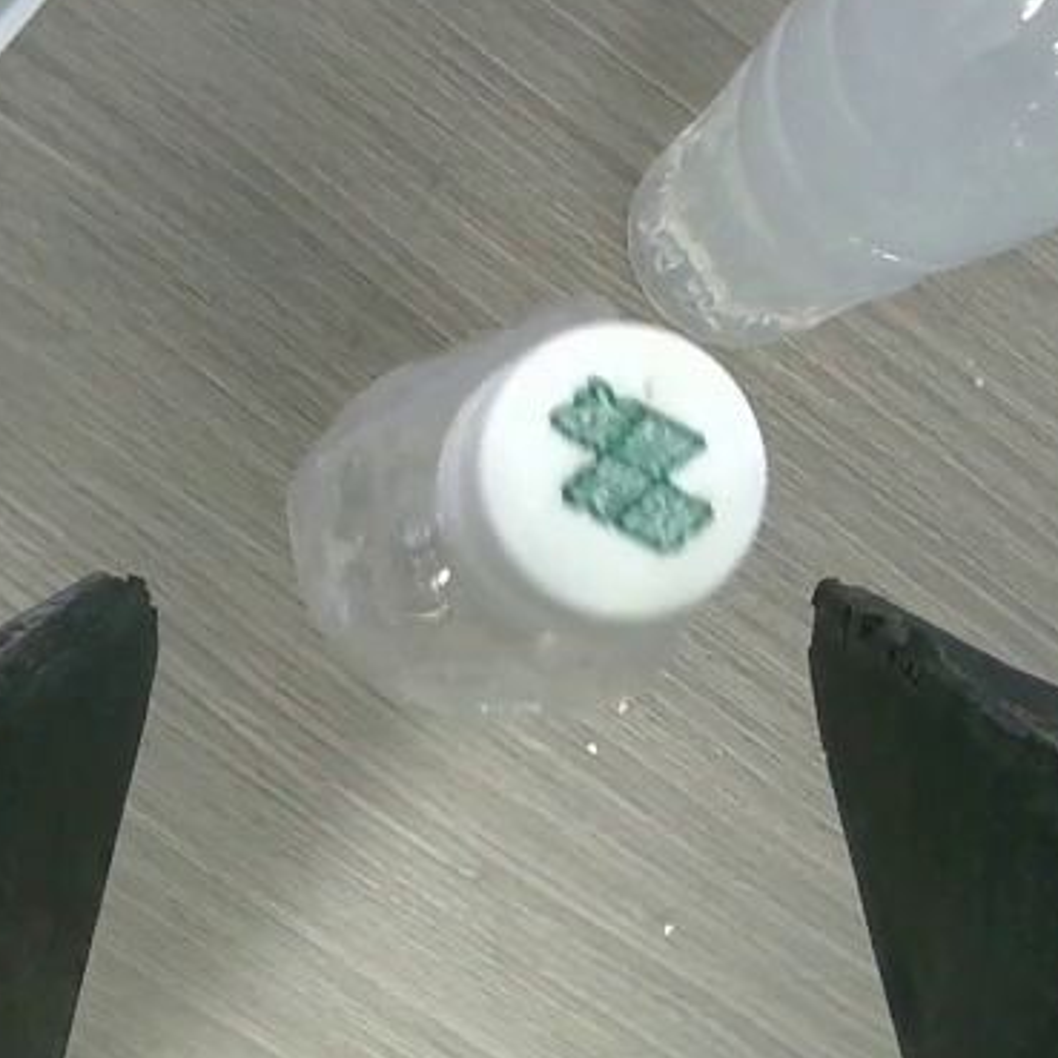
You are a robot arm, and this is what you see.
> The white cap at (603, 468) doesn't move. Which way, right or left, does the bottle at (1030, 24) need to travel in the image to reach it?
left
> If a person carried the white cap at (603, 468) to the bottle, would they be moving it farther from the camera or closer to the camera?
farther
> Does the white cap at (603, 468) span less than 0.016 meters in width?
no
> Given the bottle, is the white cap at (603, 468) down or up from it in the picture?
down
